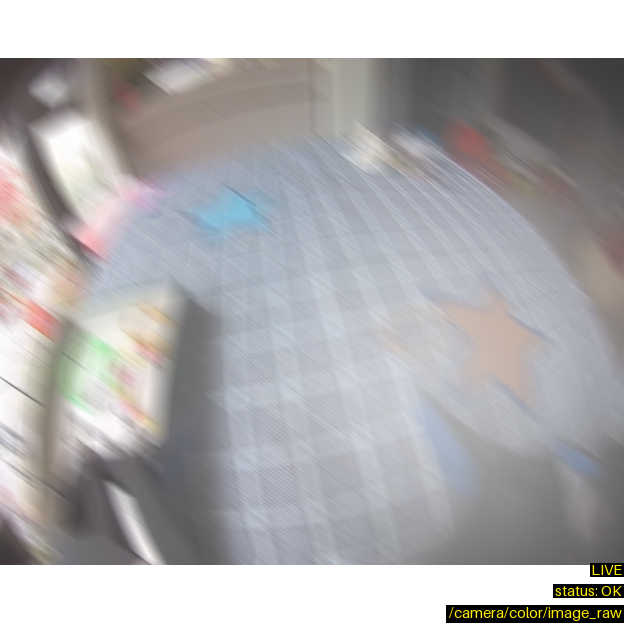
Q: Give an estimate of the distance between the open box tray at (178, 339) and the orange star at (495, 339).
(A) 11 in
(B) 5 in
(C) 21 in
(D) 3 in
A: A
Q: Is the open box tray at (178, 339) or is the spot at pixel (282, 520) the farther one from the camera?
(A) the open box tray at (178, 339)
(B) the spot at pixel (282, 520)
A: A
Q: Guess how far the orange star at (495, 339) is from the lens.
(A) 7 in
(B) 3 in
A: A
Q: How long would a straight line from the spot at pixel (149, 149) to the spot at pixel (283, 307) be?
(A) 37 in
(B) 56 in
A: B
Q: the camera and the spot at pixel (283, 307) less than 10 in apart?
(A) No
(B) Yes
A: B
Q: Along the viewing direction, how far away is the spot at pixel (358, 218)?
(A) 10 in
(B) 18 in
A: A
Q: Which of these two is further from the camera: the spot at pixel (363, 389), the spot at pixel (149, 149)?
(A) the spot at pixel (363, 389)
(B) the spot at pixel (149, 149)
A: B
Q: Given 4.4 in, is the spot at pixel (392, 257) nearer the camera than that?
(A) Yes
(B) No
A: B
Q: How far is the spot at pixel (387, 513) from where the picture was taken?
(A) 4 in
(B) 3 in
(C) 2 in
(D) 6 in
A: A
